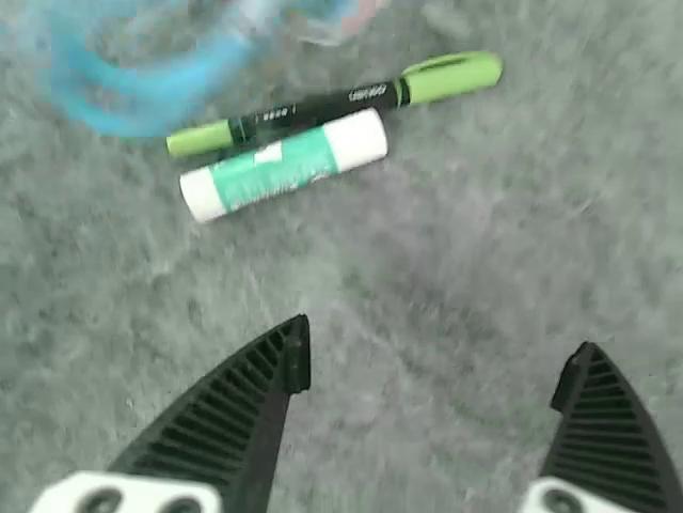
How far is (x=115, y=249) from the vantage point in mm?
203

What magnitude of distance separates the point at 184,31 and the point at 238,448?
18.1 cm

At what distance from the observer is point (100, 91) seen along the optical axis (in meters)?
0.20

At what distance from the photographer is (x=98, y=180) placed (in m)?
0.20

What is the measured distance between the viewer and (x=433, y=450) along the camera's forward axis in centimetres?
21.1

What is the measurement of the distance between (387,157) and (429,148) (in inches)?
0.75

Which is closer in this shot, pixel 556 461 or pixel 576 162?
pixel 556 461

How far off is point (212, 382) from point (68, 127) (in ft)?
0.50

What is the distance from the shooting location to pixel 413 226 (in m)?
0.21

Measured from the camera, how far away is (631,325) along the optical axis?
21.8cm

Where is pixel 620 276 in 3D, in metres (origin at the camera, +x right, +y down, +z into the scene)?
(0.128, 0.011, 0.218)

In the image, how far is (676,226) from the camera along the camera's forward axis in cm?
22.1

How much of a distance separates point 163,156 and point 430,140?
0.12m

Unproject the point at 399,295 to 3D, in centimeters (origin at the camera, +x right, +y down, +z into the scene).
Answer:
(2.8, 1.9, 21.1)

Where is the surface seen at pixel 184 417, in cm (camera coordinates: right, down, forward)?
(-2.9, 3.2, 9.4)

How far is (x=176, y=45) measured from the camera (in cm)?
20.7

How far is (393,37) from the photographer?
0.700ft

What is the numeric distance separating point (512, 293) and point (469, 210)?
0.04 meters

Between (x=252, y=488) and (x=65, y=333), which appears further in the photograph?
(x=65, y=333)

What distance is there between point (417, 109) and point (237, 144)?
80 mm
